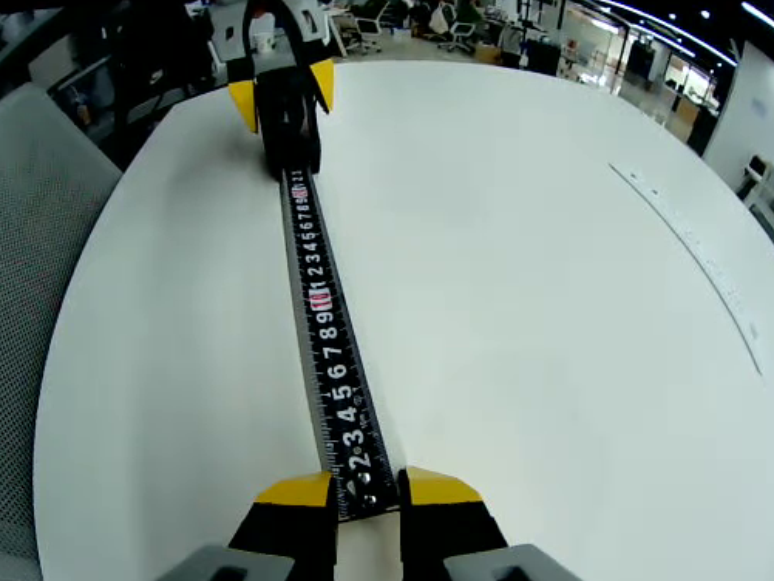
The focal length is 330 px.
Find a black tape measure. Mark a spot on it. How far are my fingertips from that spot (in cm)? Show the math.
Where the fingertips would meet: pixel (366, 468), depth ~ 12.5 cm
Black tape measure: pixel (343, 417), depth ~ 12.8 cm
Forward = object depth - fingertip depth = 12.8 - 12.5 = 0.3 cm
Right of the fingertips ~ -0.9 cm
Down from the fingertips ~ -2.2 cm
Distance = sqrt(forward**2 + right**2 + down**2) = sqrt(0.3**2 + (-0.9)**2 + (-2.2)**2) = 2.4 cm
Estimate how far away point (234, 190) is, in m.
0.246
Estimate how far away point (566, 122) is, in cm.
35.2
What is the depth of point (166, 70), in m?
0.710
